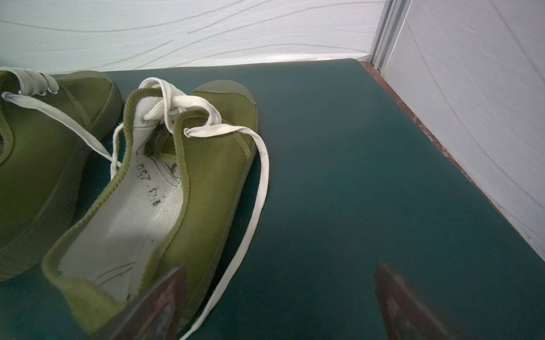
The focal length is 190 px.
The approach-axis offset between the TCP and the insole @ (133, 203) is 0.061 m.
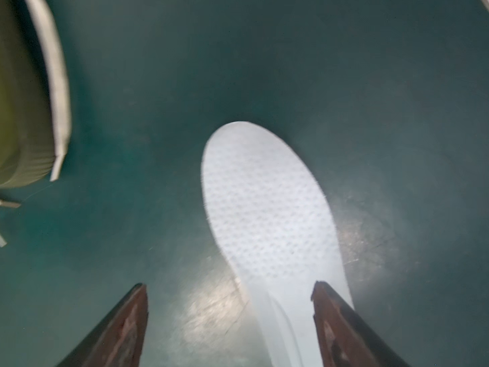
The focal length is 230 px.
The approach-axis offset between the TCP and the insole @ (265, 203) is 0.077 m.
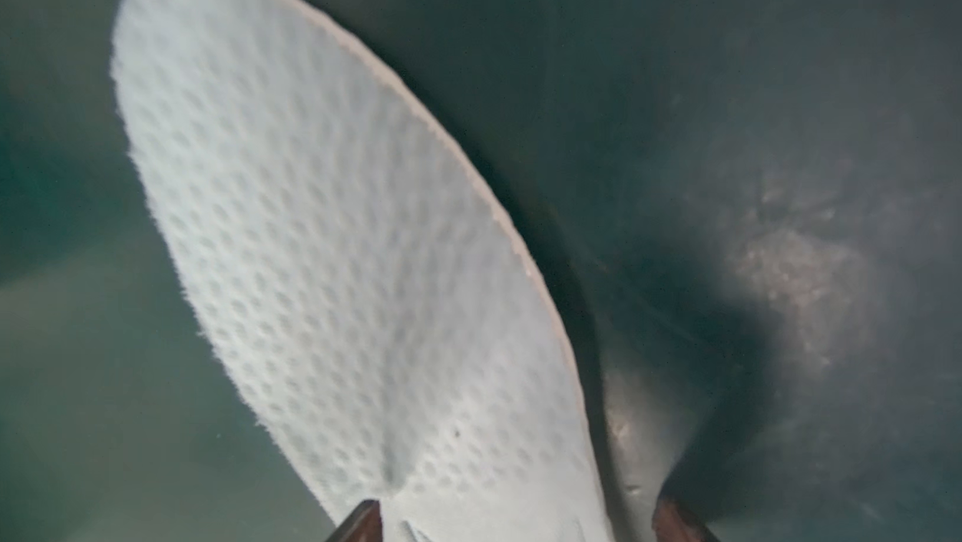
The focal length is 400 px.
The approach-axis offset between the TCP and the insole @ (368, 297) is 0.017 m.
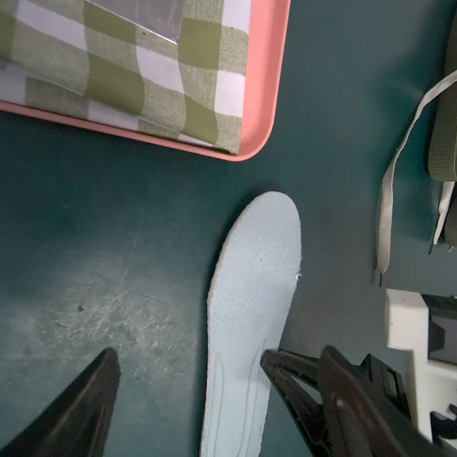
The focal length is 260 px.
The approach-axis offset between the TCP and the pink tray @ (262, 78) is 0.150 m.
